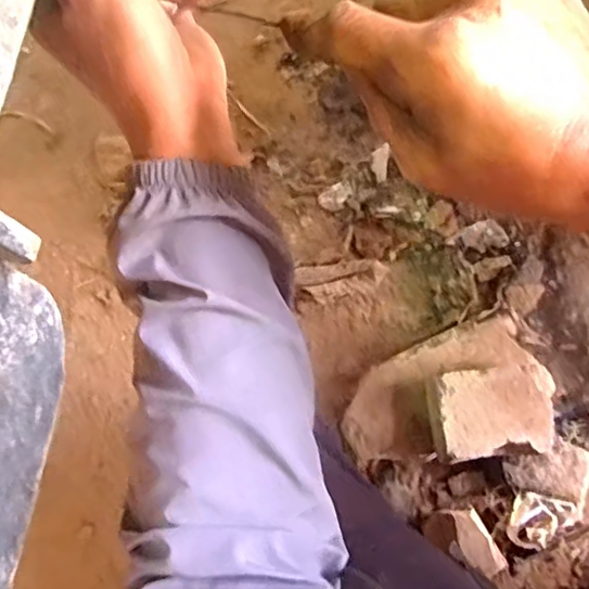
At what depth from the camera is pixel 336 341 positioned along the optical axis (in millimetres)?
825

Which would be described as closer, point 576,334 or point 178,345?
point 178,345

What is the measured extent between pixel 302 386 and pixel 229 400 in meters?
0.049

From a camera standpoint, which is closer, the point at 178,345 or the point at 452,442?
the point at 178,345

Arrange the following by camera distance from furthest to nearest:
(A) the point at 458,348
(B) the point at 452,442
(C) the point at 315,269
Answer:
(C) the point at 315,269 → (A) the point at 458,348 → (B) the point at 452,442

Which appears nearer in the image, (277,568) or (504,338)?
(277,568)

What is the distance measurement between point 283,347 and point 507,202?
13.0cm

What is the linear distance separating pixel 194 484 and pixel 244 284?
9.6cm

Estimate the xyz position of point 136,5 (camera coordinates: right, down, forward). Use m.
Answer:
(-0.072, -0.132, 0.292)

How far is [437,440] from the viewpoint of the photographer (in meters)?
0.711

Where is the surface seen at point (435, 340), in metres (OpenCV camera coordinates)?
(0.171, 0.055, 0.777)

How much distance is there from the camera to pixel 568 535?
76.9cm

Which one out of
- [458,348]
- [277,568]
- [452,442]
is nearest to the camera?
[277,568]

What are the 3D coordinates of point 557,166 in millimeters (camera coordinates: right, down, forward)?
(94, -46, 230)

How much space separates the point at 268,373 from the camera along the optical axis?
1.026ft

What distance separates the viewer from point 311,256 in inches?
33.76

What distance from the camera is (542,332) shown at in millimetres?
830

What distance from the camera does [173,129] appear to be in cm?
30.0

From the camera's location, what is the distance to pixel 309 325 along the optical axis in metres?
0.835

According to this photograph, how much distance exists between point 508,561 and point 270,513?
544mm

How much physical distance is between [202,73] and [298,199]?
1.853 feet

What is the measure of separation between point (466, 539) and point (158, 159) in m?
0.587

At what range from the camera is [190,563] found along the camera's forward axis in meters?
0.279
